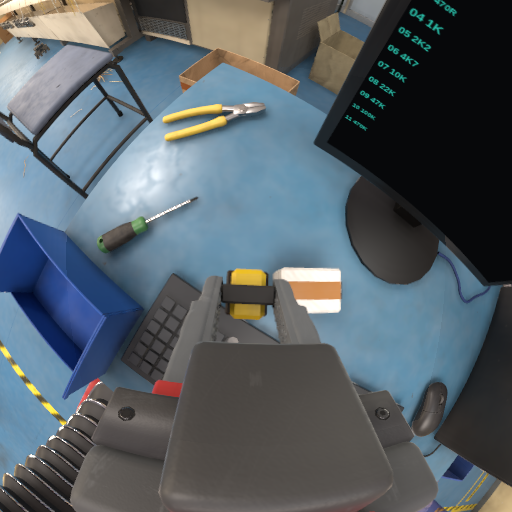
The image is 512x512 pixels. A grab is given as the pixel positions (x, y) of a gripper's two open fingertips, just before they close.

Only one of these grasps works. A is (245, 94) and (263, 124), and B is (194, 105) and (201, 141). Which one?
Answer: B

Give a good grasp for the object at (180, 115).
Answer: [[208, 103], [221, 135]]

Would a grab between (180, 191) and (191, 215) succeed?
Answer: No

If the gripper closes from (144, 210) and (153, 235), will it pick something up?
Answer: Yes

